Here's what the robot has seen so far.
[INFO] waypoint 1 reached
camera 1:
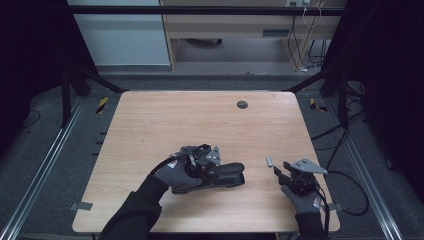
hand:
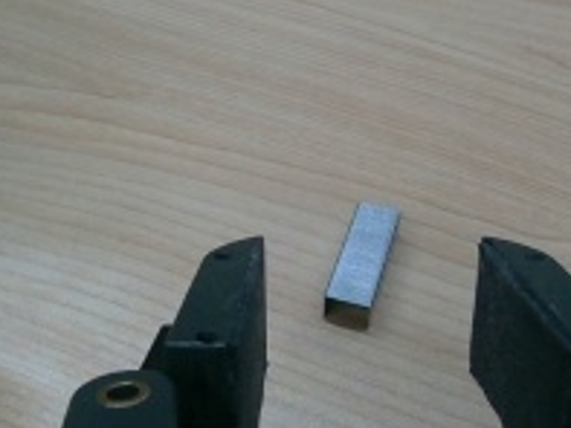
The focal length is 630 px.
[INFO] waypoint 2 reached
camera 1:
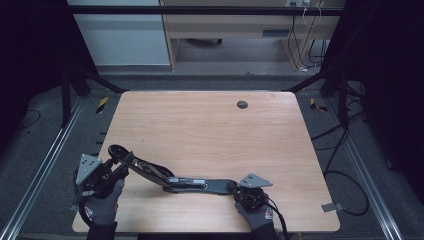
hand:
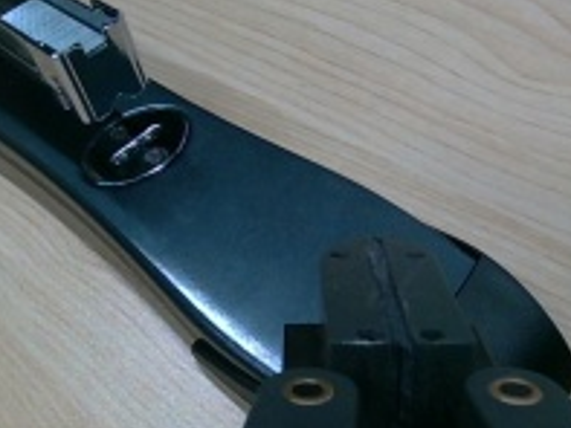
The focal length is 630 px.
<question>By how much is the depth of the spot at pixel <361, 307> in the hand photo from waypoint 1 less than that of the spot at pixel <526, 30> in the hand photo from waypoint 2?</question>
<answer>1.1in</answer>
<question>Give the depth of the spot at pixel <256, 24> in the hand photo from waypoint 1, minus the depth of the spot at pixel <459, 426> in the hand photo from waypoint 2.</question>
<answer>7.7in</answer>
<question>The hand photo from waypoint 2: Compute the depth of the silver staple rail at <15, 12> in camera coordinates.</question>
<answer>5.8in</answer>
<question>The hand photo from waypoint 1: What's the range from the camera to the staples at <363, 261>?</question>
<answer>6.6in</answer>
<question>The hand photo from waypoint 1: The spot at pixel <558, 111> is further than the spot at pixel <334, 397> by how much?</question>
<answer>2.8in</answer>
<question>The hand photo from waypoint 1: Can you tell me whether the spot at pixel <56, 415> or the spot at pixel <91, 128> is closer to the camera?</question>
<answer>The spot at pixel <56, 415></answer>
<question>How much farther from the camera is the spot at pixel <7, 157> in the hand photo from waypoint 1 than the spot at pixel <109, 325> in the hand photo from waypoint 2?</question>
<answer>2.9in</answer>
